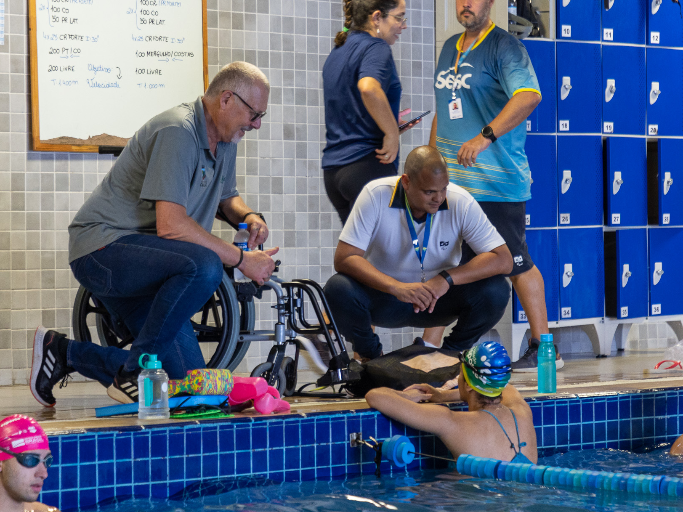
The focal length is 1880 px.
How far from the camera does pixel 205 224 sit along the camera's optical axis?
6.63m

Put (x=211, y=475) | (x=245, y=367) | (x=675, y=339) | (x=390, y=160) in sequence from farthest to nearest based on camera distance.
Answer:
1. (x=675, y=339)
2. (x=245, y=367)
3. (x=390, y=160)
4. (x=211, y=475)

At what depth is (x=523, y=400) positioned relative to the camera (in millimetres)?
6077

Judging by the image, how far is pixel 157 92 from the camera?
9635mm

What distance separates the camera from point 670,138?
37.2ft

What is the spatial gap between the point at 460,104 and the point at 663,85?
2.96 meters

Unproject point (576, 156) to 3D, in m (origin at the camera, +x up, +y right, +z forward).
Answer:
(0.57, 1.34, 10.72)

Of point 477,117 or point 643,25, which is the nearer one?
point 477,117

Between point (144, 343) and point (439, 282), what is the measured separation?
1452 millimetres

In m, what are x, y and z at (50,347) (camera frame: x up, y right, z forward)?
(-0.32, -1.01, 6.52)

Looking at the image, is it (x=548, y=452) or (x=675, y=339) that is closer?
(x=548, y=452)

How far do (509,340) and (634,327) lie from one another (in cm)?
177

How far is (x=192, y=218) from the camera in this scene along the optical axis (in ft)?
21.0

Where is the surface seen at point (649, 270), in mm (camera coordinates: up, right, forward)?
(-88, 1844, 11209)

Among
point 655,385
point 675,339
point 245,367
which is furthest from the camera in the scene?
point 675,339

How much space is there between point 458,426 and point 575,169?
17.2ft

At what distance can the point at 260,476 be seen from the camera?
5.52m

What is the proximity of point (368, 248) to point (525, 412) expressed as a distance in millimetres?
1803

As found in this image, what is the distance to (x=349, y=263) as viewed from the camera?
7195mm

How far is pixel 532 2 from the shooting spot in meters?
10.7

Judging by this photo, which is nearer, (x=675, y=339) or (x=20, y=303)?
(x=20, y=303)

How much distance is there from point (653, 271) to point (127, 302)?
5374 mm

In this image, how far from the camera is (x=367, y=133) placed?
8302 millimetres
